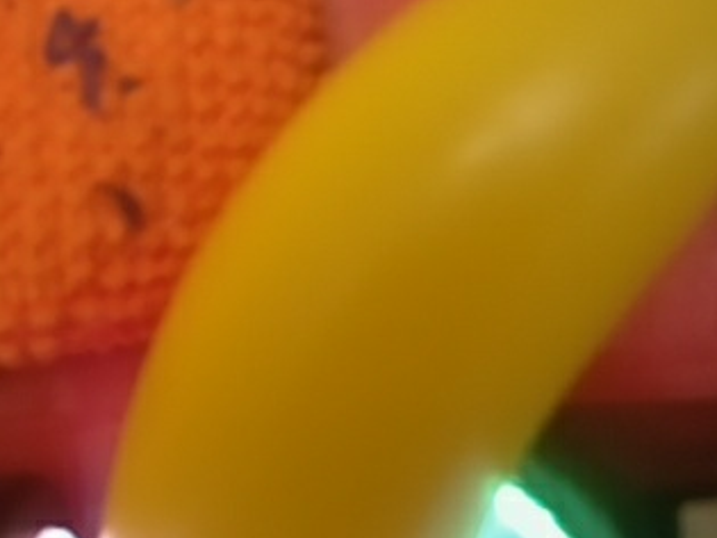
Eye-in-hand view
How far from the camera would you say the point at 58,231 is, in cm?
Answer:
Roughly 5 centimetres
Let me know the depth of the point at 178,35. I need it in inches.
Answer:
Roughly 2 inches
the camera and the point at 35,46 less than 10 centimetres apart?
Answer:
Yes
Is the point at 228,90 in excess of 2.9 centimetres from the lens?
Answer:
Yes
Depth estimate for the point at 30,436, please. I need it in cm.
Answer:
Roughly 5 centimetres
